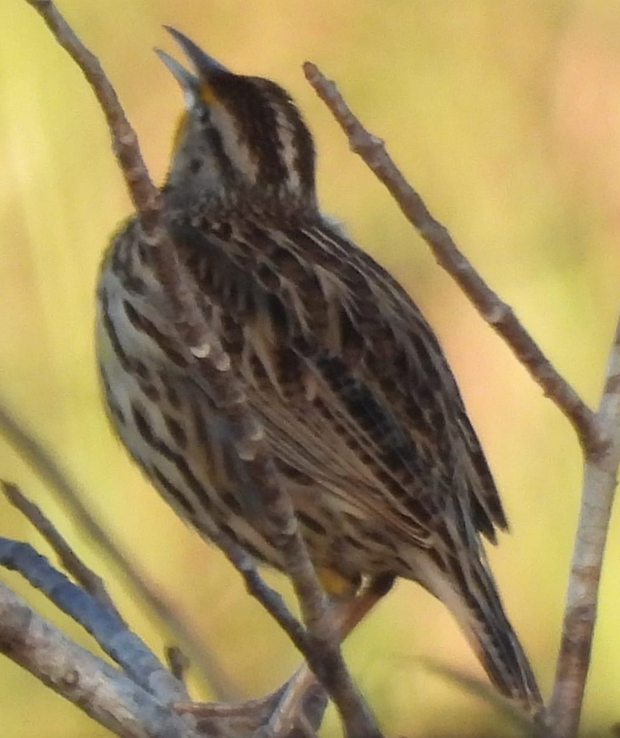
how wide would u say the bird is
Give it in metres. Number only.

0.095

Determine the length of the thin twig at (460, 265). Give it in metres. Number only.

0.126

Guess the length of the bird. Give it in metres. Number only.

0.230

What is the depth value of the thin twig at (460, 265)? Give it in metres. Number only.

0.508

Find the distance between the bird at (298, 369) and the thin twig at (460, 265). Give it in metres. Number only.

0.080

